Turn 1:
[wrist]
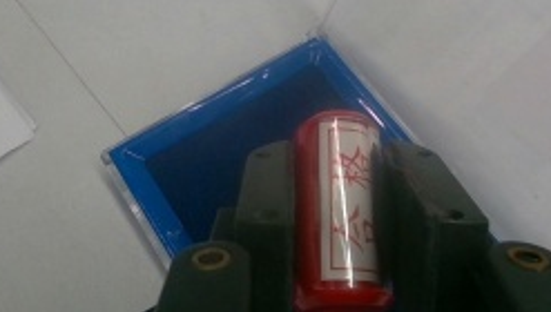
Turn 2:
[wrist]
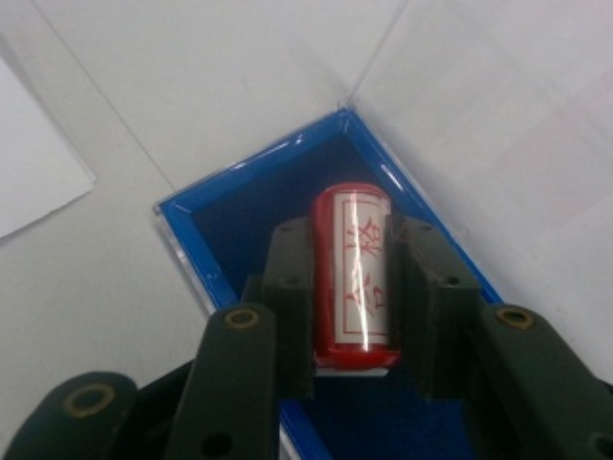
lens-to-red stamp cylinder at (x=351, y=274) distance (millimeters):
89
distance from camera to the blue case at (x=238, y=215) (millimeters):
148
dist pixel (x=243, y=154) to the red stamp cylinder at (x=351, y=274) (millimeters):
102
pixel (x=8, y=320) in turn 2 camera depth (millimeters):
148
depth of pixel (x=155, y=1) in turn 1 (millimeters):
199
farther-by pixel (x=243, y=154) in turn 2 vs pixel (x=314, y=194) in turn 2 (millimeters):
23
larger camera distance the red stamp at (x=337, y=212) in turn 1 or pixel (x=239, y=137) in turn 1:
pixel (x=239, y=137) in turn 1
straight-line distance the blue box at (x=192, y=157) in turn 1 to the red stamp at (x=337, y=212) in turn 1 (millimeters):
75
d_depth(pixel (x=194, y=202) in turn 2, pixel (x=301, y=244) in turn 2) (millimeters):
55
